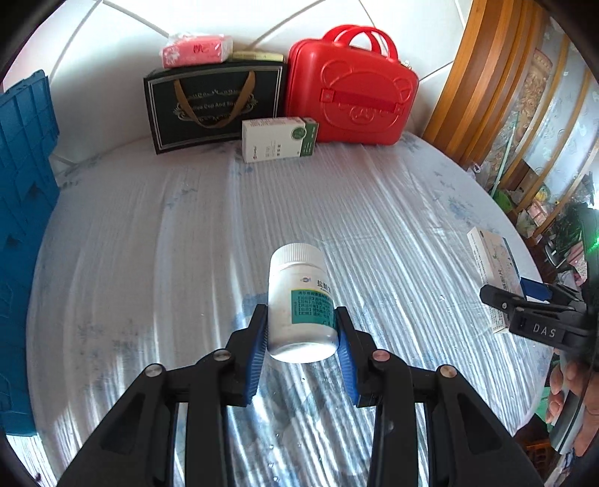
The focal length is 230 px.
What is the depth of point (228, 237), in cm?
29.5
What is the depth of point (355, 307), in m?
0.26
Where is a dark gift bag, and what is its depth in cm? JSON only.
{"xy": [213, 105], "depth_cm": 35.5}
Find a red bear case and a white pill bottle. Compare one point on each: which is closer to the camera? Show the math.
Red bear case: at (352, 94), depth ≈ 37.2 cm
White pill bottle: at (300, 300), depth ≈ 10.2 cm
Comparison: 10.2 < 37.2
Closer to the camera: white pill bottle
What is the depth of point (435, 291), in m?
0.29
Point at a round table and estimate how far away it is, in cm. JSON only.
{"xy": [150, 244], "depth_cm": 26.9}
